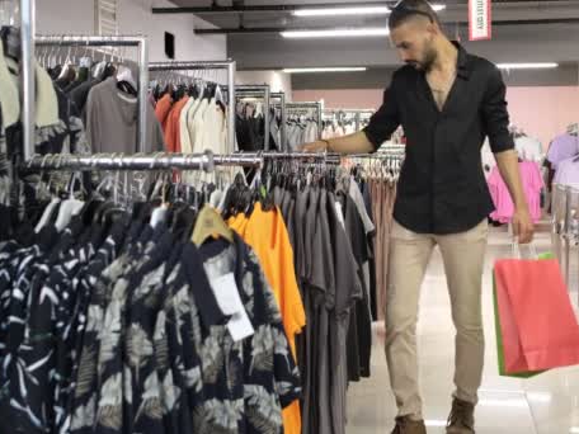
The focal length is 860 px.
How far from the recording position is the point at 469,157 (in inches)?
144

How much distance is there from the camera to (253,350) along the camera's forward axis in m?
2.04

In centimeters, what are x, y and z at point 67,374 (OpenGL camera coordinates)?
(-47, -33, -179)

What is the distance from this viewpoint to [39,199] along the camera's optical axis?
2.13 metres

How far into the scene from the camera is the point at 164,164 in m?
2.04

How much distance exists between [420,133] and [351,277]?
829mm

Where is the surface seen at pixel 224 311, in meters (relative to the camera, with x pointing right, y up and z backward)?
(-0.14, -0.21, -1.88)

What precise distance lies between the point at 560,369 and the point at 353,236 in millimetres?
2014

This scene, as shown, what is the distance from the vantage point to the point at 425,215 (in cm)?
366

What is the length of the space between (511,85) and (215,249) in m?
16.9

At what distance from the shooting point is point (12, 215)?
6.68 feet

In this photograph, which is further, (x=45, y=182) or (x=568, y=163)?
(x=568, y=163)

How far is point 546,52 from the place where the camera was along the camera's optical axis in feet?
50.8

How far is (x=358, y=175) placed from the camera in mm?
5571

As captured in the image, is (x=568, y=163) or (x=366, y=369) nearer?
(x=366, y=369)

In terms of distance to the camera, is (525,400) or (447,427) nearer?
(447,427)

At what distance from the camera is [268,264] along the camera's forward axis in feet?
8.65

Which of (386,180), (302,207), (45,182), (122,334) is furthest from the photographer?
(386,180)

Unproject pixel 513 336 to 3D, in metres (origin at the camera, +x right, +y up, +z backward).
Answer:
(0.96, -0.52, -3.71)

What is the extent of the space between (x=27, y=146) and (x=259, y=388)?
81cm

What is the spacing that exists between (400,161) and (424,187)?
2649 millimetres

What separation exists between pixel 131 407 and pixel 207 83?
3355mm

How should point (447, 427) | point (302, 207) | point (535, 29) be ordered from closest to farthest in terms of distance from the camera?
point (302, 207) → point (447, 427) → point (535, 29)
